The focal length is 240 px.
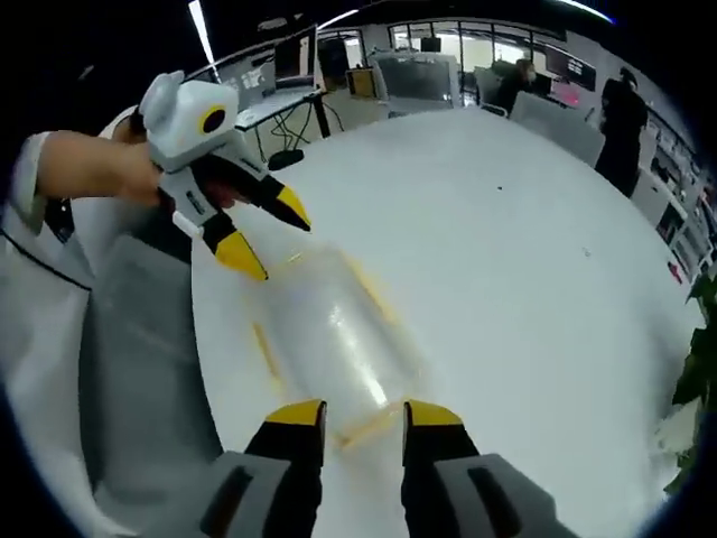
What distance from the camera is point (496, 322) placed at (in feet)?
0.789

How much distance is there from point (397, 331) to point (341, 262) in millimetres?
125

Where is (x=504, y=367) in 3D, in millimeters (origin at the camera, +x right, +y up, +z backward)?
(157, -89, -210)

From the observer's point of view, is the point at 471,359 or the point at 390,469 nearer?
the point at 390,469

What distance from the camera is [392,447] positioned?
18.6 cm

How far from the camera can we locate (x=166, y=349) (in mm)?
251

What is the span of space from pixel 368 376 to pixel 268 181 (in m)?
0.220

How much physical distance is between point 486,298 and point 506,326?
0.143 ft

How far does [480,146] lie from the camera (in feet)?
1.614

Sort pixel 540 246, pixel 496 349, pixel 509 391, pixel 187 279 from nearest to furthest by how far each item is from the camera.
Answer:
pixel 509 391 → pixel 496 349 → pixel 540 246 → pixel 187 279

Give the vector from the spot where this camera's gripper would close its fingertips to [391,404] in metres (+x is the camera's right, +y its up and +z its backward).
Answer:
(0.020, -0.063, -0.084)

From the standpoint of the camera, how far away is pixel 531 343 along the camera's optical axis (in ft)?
0.710

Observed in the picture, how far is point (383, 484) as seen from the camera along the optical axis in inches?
6.45

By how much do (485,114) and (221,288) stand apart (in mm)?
1087

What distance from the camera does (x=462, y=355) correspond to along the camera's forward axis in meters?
0.227

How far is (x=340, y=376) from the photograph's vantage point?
0.773 feet

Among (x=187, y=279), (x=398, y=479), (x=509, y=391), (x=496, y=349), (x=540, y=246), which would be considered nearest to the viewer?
(x=398, y=479)

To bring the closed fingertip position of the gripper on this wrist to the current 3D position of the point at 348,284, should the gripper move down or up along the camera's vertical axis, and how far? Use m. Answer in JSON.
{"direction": "up", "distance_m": 0.056}

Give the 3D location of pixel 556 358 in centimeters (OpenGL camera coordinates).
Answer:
(23.3, -8.7, -19.8)

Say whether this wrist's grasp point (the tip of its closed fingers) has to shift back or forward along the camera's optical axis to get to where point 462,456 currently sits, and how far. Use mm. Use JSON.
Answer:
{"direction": "back", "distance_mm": 67}

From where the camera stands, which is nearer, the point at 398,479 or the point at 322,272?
the point at 398,479

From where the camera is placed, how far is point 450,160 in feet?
1.473

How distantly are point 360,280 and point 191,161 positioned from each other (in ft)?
0.780

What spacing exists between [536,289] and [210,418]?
47.4 centimetres

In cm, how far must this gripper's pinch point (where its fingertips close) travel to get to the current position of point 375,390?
10.7

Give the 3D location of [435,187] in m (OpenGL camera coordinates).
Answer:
(0.139, 0.180, -0.394)

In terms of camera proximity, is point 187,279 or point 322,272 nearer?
point 322,272
